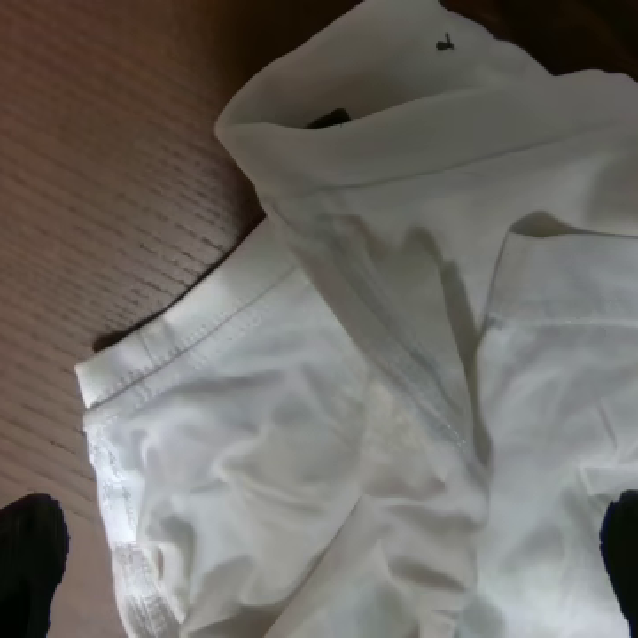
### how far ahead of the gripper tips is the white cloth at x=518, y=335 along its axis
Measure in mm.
51mm

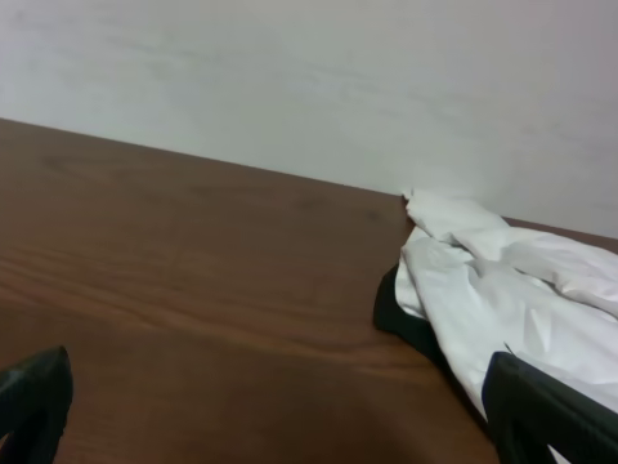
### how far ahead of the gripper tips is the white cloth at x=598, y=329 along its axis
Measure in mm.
164mm

